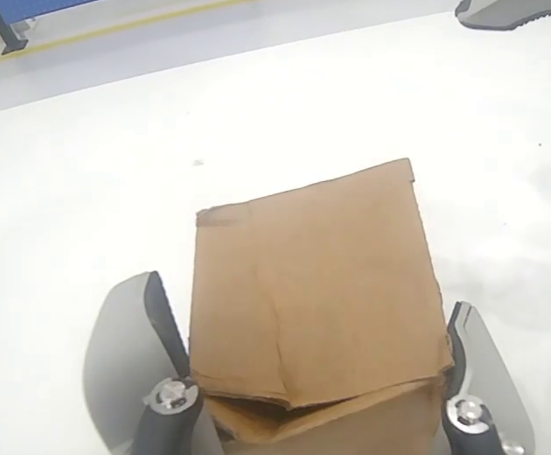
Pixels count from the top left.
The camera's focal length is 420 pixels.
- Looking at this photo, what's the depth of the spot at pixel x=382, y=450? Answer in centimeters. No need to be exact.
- 12 cm.
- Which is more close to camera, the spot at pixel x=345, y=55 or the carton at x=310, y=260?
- The carton at x=310, y=260.
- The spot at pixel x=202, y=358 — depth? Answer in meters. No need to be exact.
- 0.12 m.
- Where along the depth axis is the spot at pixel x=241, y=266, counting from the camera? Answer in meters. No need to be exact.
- 0.14 m.
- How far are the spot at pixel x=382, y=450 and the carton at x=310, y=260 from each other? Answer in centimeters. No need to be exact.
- 7 cm.
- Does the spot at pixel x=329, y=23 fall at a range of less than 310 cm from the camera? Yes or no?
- Yes.
